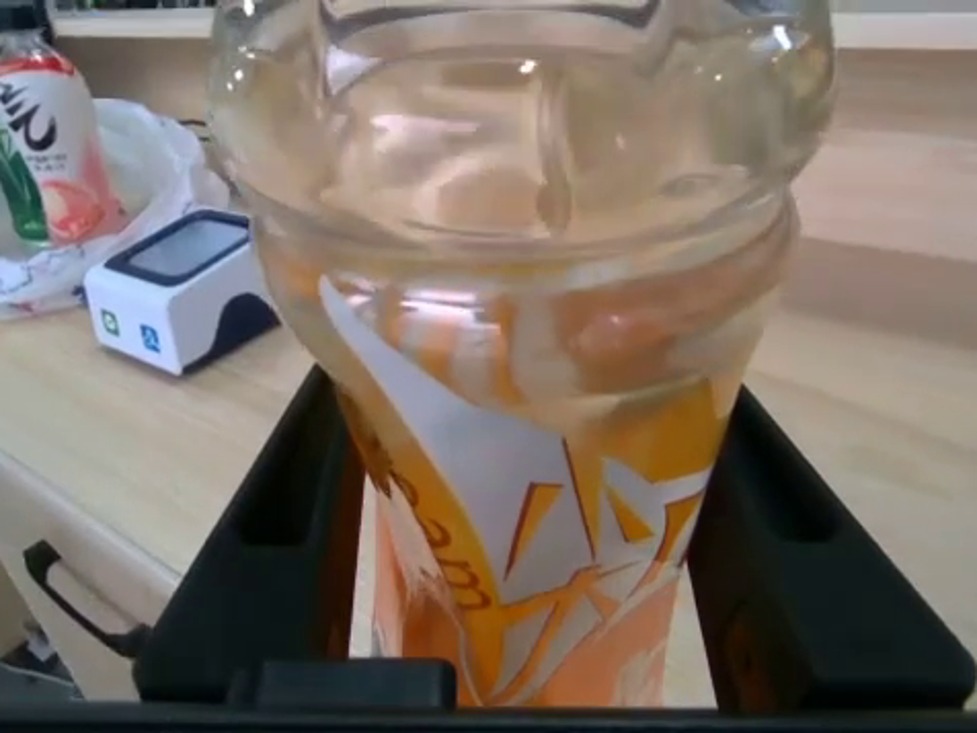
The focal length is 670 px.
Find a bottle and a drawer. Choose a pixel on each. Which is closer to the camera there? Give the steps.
Bottle: at (42, 93), depth ≈ 52.2 cm
Drawer: at (105, 575), depth ≈ 37.7 cm
Depths: 37.7 < 52.2
Answer: drawer
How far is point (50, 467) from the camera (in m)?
0.385
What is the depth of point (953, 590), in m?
0.271
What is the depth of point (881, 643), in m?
0.067
